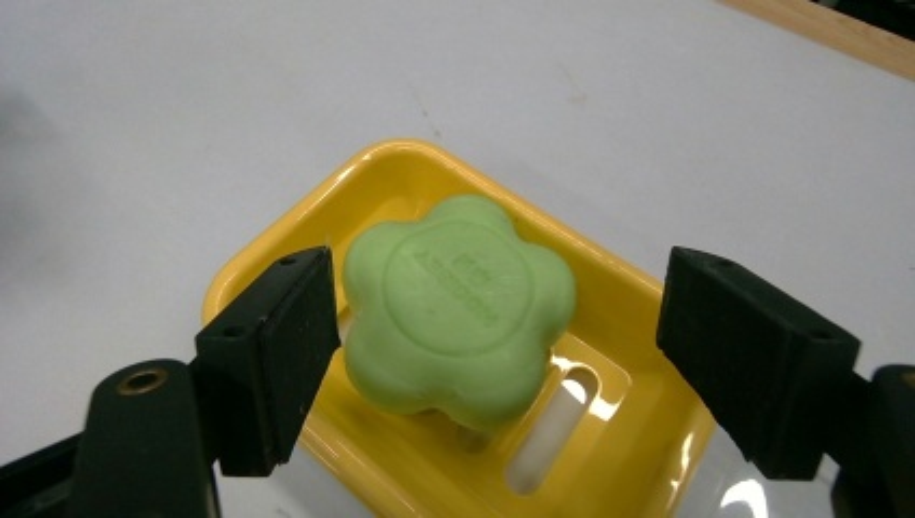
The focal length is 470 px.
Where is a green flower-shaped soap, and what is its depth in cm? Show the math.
Position in the image: (458, 309)
Edge pixels: (346, 283), (560, 334)
Size in pixels = sqrt((560 - 346)^2 + (334 - 283)^2) = 220 px
Physical size ≈ 5.7 cm
Distance = focal length * physical size / size in pixels = 470 * 5.7 / 220 = 12.2 cm
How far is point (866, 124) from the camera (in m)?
0.221
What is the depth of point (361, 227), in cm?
16.2
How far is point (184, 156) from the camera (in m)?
0.196
